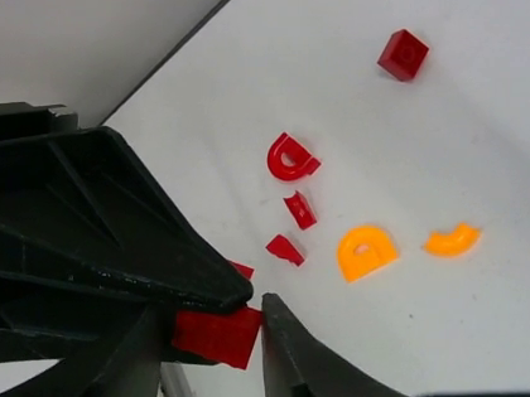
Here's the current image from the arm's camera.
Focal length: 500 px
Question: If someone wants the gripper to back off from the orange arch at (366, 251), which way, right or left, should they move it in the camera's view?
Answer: left

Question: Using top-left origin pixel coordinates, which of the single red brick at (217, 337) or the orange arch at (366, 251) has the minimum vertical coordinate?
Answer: the orange arch

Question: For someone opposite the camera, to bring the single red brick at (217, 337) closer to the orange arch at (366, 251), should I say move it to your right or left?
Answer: left

